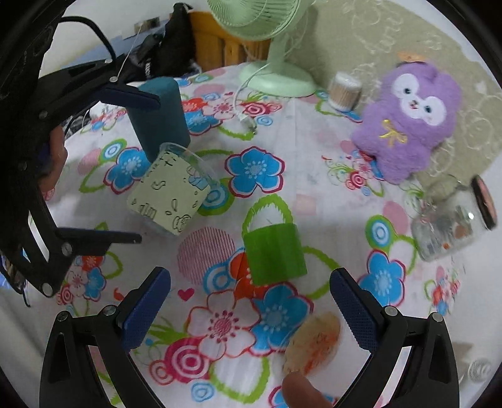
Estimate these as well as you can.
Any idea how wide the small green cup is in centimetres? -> The small green cup is approximately 4.7 cm in width.
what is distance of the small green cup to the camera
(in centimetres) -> The distance from the camera to the small green cup comes out to 14.9 cm.
